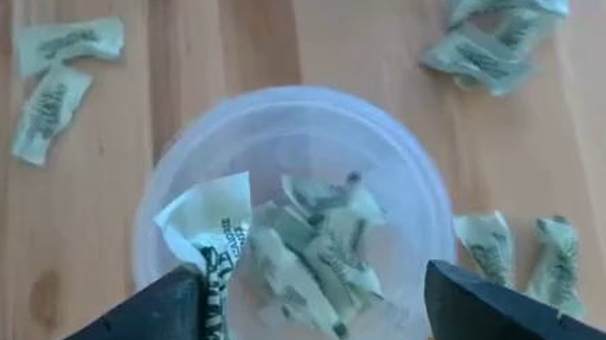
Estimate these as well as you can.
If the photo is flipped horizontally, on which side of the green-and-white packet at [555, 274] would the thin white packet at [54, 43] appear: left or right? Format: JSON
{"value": "right"}
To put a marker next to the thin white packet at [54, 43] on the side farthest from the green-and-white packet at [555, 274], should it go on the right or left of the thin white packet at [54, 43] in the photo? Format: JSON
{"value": "left"}
